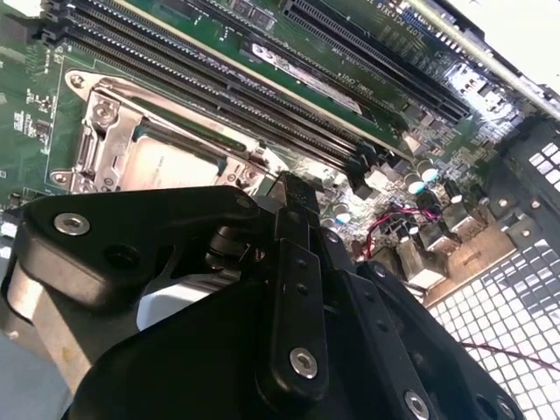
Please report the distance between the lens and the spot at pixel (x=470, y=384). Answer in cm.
7.9
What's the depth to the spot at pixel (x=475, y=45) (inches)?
2.7
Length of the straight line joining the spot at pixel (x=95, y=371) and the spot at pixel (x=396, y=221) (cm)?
16.6
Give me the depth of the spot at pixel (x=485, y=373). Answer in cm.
8.6
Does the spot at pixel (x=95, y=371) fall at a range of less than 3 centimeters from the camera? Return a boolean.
False
